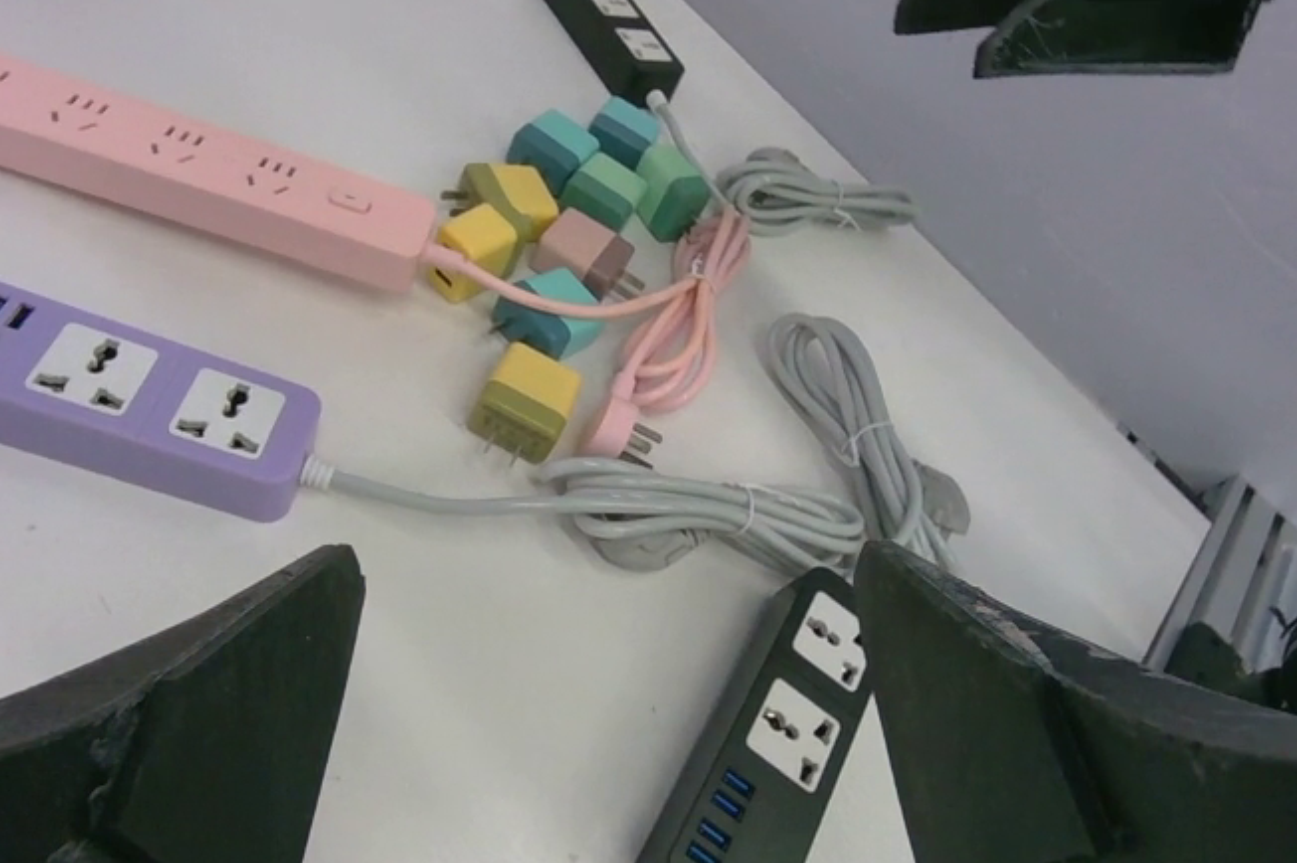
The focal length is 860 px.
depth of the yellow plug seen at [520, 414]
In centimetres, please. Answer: Depth: 39.4 cm.
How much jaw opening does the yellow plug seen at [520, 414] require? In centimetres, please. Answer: Somewhere near 3.9 cm.
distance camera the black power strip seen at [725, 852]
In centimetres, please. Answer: 31.2 cm from the camera.
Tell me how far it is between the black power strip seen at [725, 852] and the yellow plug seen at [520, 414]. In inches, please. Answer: Straight line: 7.9 in.
